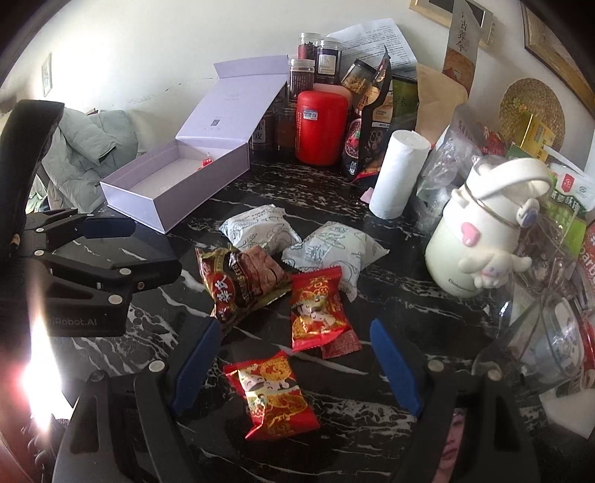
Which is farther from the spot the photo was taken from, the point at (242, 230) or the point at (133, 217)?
the point at (133, 217)

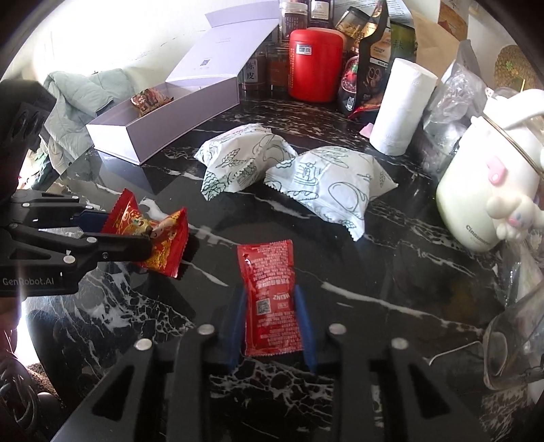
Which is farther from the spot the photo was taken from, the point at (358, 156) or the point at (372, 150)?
the point at (372, 150)

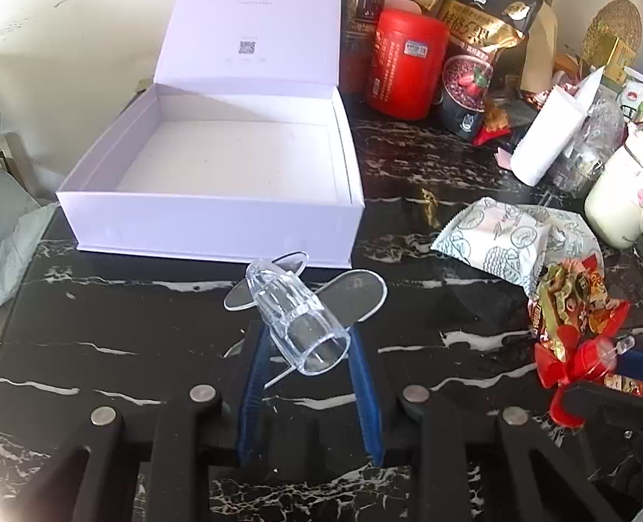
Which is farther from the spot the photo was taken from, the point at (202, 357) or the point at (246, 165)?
the point at (246, 165)

